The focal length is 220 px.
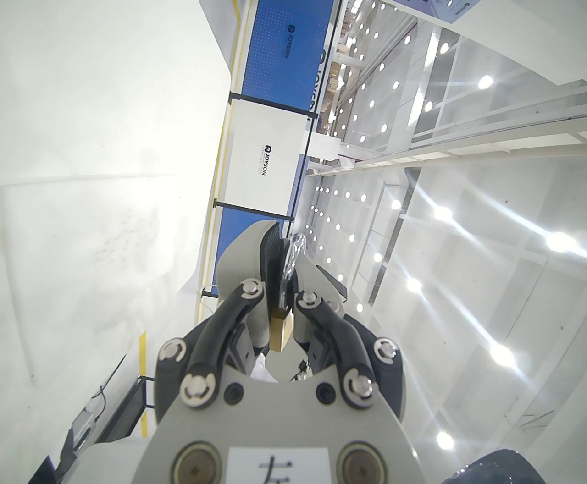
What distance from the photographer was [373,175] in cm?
676.4

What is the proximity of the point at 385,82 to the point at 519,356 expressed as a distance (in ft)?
24.086

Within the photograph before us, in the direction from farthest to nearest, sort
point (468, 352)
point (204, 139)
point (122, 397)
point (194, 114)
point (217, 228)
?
point (468, 352), point (217, 228), point (122, 397), point (204, 139), point (194, 114)

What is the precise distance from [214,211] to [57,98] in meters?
3.252

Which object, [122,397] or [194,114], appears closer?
[194,114]

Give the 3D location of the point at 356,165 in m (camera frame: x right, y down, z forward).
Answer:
(2.275, -2.473, 7.002)

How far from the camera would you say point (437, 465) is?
4250 mm

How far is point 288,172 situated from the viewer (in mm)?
3028

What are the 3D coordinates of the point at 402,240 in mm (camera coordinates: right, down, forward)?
(3145, -35, 5811)

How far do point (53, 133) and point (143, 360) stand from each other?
8.266 ft

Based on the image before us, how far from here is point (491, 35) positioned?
2223 mm

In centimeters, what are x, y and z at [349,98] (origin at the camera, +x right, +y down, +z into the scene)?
(229.5, -513.1, 764.8)

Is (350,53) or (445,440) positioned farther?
(350,53)

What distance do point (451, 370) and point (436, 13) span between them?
6.024m

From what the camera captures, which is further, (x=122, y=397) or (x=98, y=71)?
(x=122, y=397)

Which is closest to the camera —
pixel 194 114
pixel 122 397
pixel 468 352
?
pixel 194 114

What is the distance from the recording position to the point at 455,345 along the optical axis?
441.6 centimetres

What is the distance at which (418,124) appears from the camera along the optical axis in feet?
18.208

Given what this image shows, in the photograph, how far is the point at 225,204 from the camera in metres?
3.197

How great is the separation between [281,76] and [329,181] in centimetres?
533.3

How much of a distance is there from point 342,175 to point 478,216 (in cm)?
434.9

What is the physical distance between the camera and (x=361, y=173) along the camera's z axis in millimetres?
7161

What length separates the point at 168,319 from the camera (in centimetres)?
251.6
